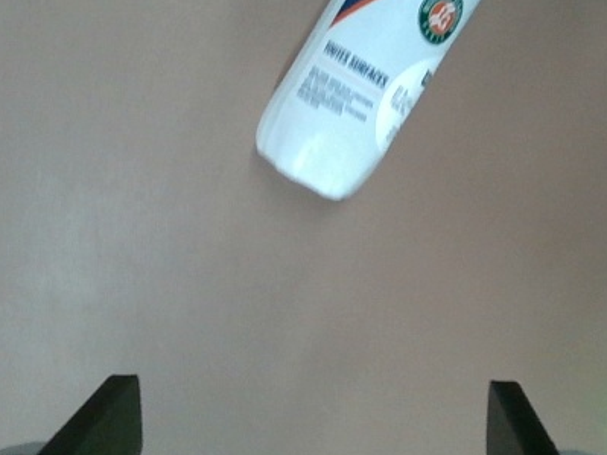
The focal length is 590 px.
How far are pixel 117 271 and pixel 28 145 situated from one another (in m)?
0.10

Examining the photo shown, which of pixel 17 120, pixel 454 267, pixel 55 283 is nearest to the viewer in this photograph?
pixel 17 120

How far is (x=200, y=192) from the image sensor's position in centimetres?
39.9

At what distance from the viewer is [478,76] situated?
39.0 centimetres

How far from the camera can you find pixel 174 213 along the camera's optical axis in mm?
403

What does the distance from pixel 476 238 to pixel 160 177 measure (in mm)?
231

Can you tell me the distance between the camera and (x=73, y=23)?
35.3cm

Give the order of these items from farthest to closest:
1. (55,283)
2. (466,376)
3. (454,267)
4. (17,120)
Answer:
1. (466,376)
2. (454,267)
3. (55,283)
4. (17,120)

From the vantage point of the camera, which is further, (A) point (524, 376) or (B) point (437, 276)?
(A) point (524, 376)

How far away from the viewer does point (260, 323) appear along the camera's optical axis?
1.445ft

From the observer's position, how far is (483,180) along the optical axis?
41.8cm

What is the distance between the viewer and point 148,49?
1.190 ft

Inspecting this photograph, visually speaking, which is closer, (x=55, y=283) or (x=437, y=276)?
(x=55, y=283)

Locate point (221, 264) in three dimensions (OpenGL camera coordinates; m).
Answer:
(-0.057, -0.025, -0.420)

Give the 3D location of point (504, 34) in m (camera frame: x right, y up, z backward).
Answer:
(0.136, 0.131, -0.382)

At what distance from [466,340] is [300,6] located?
0.929ft

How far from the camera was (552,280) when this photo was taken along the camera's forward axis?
1.496 feet

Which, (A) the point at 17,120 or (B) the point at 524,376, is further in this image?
(B) the point at 524,376

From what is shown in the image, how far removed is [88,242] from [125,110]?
93 mm

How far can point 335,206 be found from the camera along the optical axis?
0.41 m

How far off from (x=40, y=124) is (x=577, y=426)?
0.49m

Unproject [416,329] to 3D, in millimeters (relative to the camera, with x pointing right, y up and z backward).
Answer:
(88, -79, -458)

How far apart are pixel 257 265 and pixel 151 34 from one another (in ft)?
0.56
